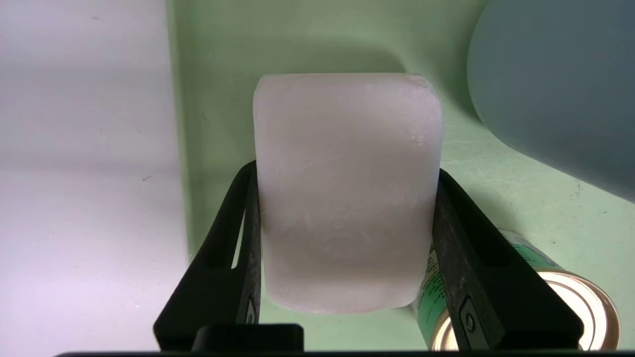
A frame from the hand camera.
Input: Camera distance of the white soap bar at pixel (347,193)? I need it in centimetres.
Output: Looks like 10.7 cm.
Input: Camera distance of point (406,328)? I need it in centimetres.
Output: Looks like 15.4 cm.
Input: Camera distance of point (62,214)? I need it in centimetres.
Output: Looks like 13.7 cm.
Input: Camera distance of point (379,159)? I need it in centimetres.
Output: Looks like 10.3 cm.
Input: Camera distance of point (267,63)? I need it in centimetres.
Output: Looks like 11.6 cm.
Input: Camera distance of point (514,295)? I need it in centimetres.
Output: Looks like 7.5 cm.
